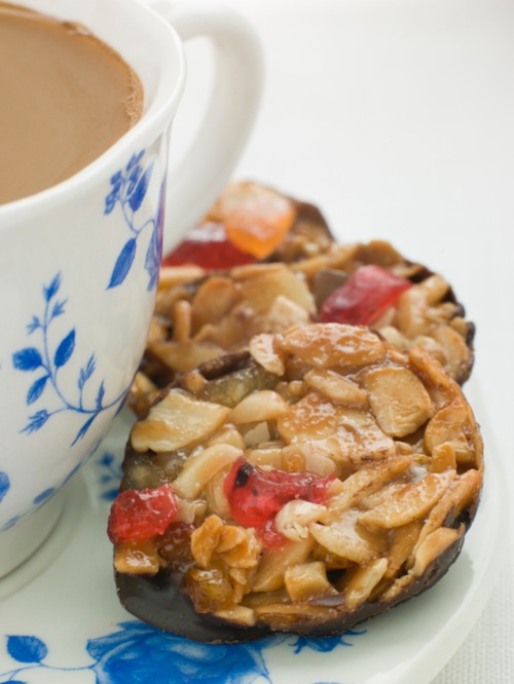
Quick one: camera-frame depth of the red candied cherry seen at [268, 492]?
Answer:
256 mm.
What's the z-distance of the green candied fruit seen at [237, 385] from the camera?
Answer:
276 mm.
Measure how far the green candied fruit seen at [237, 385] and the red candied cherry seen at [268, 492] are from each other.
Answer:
25 mm.
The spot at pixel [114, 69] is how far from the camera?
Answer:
273 mm.
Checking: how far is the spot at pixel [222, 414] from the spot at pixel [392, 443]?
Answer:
26 mm.
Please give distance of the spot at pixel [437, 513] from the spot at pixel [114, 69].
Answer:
82 mm.
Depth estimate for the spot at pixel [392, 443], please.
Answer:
263 mm.
